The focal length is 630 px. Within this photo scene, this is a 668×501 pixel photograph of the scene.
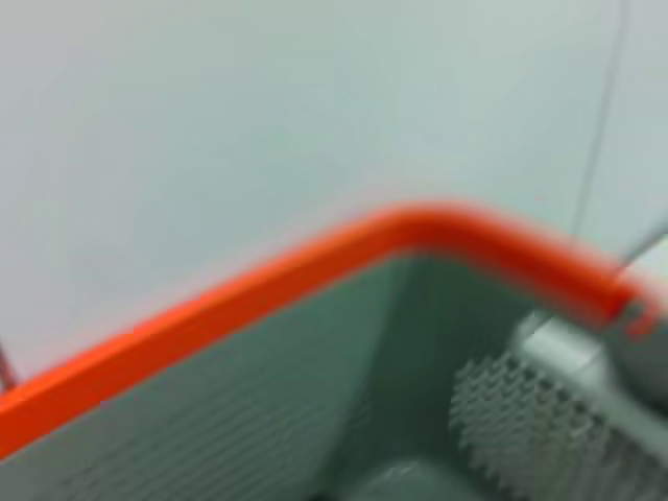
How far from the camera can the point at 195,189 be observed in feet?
0.856

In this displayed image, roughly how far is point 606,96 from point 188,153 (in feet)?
1.009

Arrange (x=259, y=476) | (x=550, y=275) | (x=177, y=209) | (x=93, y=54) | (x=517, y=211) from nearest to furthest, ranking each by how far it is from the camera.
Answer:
(x=93, y=54) → (x=177, y=209) → (x=550, y=275) → (x=259, y=476) → (x=517, y=211)

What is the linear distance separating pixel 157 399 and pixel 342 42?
0.177 m

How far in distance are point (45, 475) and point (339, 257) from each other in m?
0.160

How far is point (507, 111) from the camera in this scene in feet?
1.205

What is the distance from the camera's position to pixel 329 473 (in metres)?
0.397

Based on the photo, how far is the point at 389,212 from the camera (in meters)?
0.330

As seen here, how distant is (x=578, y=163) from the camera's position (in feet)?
1.469

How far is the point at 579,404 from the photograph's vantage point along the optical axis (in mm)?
324

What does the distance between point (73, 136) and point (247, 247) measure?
9.6 centimetres

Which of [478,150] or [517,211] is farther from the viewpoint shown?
[517,211]

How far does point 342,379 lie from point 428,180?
12.2 cm

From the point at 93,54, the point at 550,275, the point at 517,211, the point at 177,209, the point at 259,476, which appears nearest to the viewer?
the point at 93,54

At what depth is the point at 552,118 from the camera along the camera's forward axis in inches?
15.77

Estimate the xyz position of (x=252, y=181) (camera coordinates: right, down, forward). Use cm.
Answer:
(-3.2, -3.2, 27.6)

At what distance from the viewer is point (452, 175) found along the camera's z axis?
36.3 centimetres

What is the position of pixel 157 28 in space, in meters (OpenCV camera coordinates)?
(-0.058, -0.078, 0.221)

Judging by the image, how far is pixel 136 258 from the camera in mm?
259

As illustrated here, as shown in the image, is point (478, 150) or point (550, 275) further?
point (478, 150)

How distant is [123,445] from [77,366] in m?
0.052

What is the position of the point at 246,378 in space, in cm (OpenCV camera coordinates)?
(-3.9, 6.1, 31.4)

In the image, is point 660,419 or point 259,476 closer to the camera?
point 660,419
